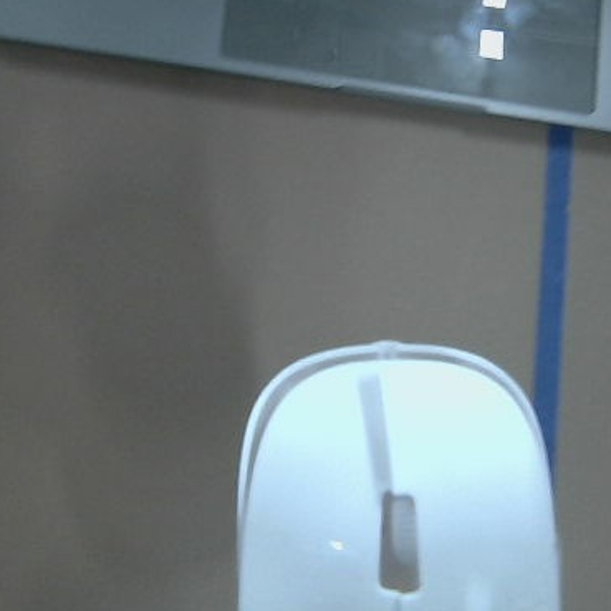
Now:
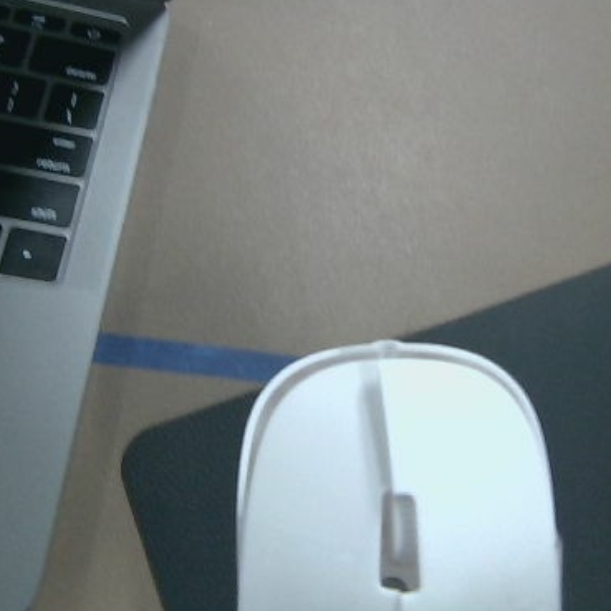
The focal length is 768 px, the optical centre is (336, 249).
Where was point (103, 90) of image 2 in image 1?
out of view
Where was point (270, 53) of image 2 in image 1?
out of view
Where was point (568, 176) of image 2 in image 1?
out of view
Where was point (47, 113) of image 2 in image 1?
out of view
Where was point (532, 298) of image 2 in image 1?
out of view
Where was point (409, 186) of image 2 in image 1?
out of view
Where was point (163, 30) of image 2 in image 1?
out of view
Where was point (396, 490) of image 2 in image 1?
moved
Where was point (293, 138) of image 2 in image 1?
out of view
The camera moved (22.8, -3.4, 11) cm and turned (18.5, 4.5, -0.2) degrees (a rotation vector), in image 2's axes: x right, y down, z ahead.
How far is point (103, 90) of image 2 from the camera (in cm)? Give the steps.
Same point in image 1: out of view, so can't triangulate
Depth by eye ≈ 26.2 cm
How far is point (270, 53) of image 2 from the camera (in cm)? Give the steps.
Same point in image 1: out of view, so can't triangulate
Depth by eye ≈ 29.5 cm
